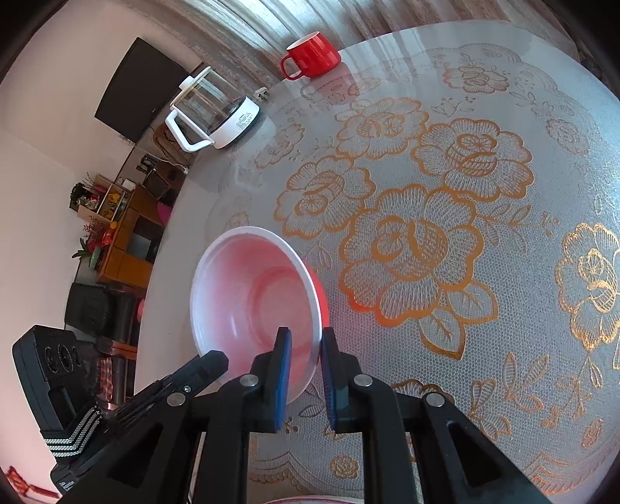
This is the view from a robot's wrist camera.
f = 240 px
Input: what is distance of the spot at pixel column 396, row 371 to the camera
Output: 13.1 centimetres
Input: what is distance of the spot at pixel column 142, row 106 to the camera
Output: 129.5 centimetres
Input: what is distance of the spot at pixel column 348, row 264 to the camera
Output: 18.0 centimetres
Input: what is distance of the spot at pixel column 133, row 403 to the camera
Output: 9.2 centimetres
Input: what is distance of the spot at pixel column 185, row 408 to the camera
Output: 6.3 centimetres
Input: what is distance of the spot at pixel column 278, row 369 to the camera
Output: 8.9 centimetres
